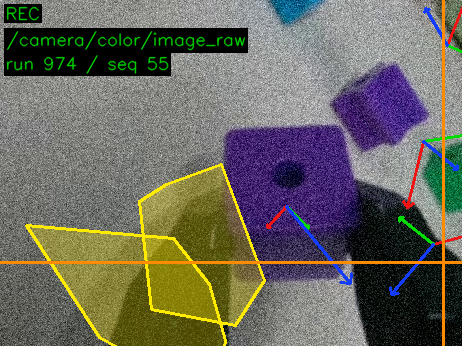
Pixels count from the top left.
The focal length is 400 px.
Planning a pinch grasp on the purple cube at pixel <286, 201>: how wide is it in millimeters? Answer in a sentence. The true width of the purple cube at pixel <286, 201> is 29 mm.
